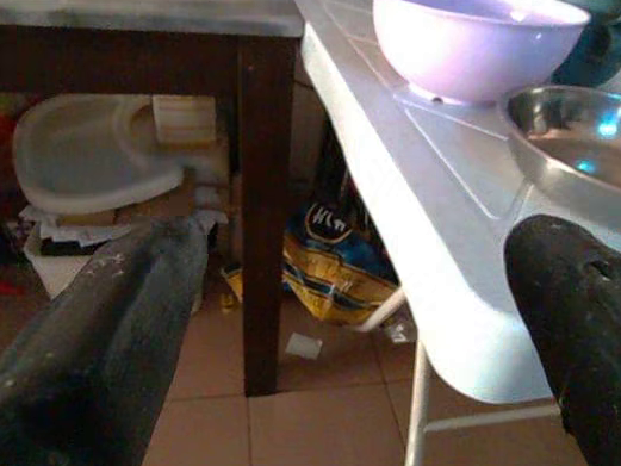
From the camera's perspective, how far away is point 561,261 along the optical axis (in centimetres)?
8.0

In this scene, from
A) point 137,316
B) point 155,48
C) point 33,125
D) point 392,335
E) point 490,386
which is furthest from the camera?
point 33,125

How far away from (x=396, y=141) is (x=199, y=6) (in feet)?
1.068

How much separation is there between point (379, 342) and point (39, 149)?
0.813 metres

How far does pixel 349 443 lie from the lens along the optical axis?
878 mm

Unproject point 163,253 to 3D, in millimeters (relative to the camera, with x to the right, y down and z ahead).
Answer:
(-24, 3, 81)

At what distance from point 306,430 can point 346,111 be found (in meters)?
0.706

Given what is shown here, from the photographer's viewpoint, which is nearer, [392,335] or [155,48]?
[155,48]

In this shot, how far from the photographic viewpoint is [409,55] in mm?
308

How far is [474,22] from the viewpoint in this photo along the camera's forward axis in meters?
0.264

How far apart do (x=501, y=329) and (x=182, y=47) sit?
445 millimetres

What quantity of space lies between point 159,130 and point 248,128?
1.798 feet

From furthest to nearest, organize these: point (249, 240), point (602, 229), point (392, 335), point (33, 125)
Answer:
point (33, 125)
point (392, 335)
point (249, 240)
point (602, 229)

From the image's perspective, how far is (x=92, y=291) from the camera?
0.223 feet

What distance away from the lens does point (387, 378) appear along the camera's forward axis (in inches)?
38.72

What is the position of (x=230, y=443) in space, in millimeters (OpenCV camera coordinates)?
(-139, 369, 865)

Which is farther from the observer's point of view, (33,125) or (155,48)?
(33,125)

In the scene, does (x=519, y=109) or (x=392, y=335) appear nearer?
(x=519, y=109)

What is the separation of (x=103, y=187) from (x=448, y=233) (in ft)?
2.817

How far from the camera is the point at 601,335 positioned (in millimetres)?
68

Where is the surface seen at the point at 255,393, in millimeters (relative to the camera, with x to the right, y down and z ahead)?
(-103, 304, 932)

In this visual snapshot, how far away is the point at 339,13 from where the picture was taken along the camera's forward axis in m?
0.517

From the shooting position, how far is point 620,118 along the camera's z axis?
28.0 cm
